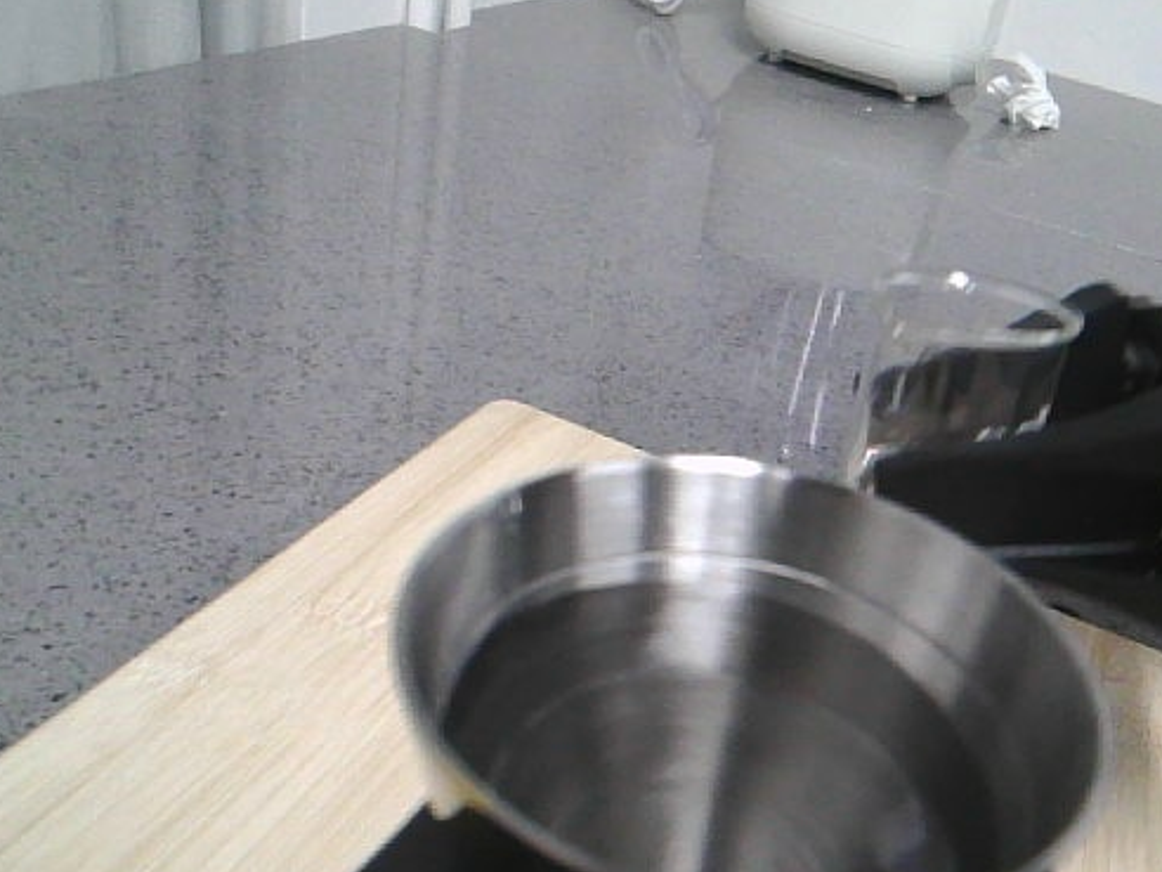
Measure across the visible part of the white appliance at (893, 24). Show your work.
True size ≈ 20.6 cm
Endpoints: (749, 24), (997, 24)
Size in the image = 997 - 749 = 248 px
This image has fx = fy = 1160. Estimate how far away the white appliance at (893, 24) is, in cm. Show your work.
Depth = focal length × true size / size in the image = 1160 × 20.6 / 248 = 96.4 cm
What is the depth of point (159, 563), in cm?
29.6
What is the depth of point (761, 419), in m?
0.44
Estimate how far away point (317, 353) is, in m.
0.41
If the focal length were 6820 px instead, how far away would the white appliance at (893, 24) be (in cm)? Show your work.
Depth = focal length × true size / size in the image = 6820 × 20.6 / 248 = 566.5 cm
